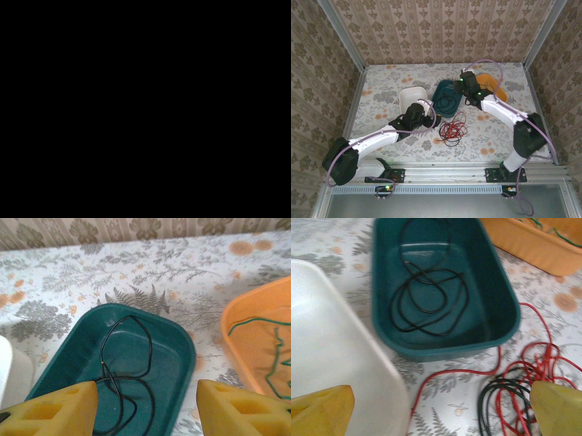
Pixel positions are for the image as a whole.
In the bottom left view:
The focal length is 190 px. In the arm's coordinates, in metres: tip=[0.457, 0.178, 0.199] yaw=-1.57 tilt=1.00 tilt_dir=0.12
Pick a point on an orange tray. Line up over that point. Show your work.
Orange tray: at (242, 327)
Spot straight below the gripper: (170, 417)
Offset right in the picture ≈ 0.114 m
Offset up in the picture ≈ 0.114 m
Picture right, in the arm's axes = (cos(yaw), sin(yaw)) = (cos(-1.57), sin(-1.57)) = (0.001, -1.000)
Picture up, in the arm's axes = (-sin(yaw), cos(yaw)) = (1.000, 0.001)
Move = offset right × picture right + offset up × picture up = 0.114 × (0.001, -1.000) + 0.114 × (1.000, 0.001) = (0.114, -0.114) m
Goal = tip + move = (0.457, 0.178) + (0.114, -0.114) = (0.571, 0.064) m
Length of the move = √(0.114² + (-0.114)²) = 0.161 m
Already lined up (within 0.02 m)? 0.161 ≥ 0.02, so no
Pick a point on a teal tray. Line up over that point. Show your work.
Teal tray: at (183, 347)
Spot straight below the gripper: (170, 417)
Offset right in the picture ≈ 0.024 m
Offset up in the picture ≈ 0.078 m
Picture right, in the arm's axes = (cos(yaw), sin(yaw)) = (cos(-1.57), sin(-1.57)) = (0.001, -1.000)
Picture up, in the arm's axes = (-sin(yaw), cos(yaw)) = (1.000, 0.001)
Move = offset right × picture right + offset up × picture up = 0.024 × (0.001, -1.000) + 0.078 × (1.000, 0.001) = (0.078, -0.024) m
Goal = tip + move = (0.457, 0.178) + (0.078, -0.024) = (0.535, 0.154) m
Length of the move = √(0.078² + (-0.024)²) = 0.082 m
Already lined up (within 0.02 m)? 0.082 ≥ 0.02, so no
